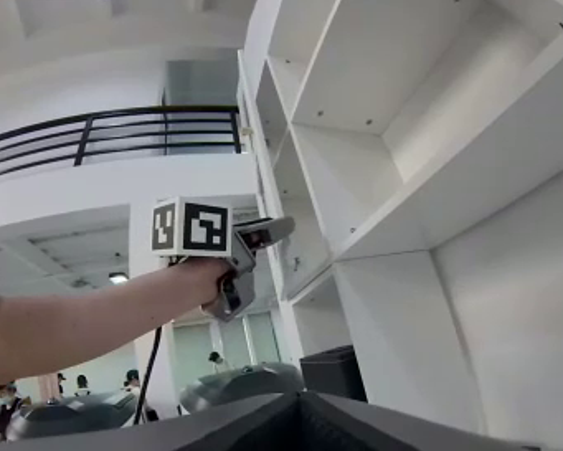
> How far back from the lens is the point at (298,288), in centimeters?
53.3 cm
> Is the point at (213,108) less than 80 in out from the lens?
no
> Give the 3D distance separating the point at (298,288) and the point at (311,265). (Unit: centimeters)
17.2 cm
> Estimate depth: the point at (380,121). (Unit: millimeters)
564 mm
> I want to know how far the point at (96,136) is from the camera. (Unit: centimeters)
225.0 cm
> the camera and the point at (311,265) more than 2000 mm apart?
no
